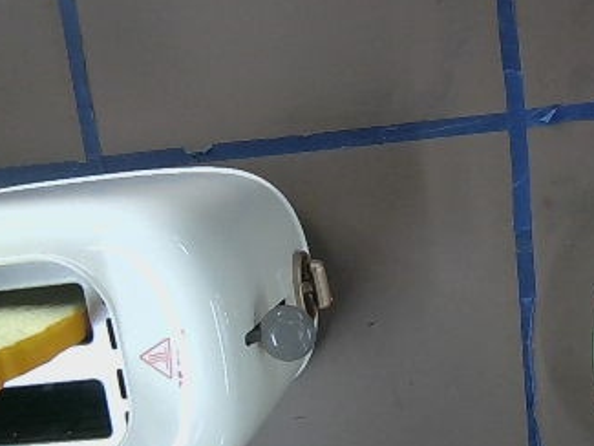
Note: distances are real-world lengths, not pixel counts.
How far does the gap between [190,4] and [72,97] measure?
8.9 centimetres

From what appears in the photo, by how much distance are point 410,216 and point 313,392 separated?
0.406 feet

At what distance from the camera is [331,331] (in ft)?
1.657

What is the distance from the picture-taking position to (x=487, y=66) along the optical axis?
46.5 centimetres

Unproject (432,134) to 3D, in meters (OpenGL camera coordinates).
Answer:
(0.076, 0.050, -0.477)

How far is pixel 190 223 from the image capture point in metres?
0.363

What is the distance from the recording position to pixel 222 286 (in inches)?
14.05

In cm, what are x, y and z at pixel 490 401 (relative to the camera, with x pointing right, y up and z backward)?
(11.6, -10.7, -49.2)

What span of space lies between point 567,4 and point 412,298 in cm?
18.5

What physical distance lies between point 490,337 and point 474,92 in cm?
14.2

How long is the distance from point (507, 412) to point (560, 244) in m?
0.107

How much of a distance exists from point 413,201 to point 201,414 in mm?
193

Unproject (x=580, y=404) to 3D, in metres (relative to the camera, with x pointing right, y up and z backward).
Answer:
(0.168, -0.108, -0.481)

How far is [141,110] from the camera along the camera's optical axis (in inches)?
19.98

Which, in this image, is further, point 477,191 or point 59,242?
point 477,191

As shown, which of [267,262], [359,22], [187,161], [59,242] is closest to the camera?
[59,242]

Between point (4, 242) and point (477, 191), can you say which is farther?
point (477, 191)

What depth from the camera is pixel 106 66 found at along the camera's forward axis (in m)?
0.508

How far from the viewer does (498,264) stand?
0.479 m

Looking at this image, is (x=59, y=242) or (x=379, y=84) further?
(x=379, y=84)

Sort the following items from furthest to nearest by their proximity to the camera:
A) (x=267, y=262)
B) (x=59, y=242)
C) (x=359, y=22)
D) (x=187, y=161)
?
(x=187, y=161) → (x=359, y=22) → (x=267, y=262) → (x=59, y=242)

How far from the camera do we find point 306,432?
0.517 meters

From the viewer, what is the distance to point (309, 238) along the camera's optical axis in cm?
49.9
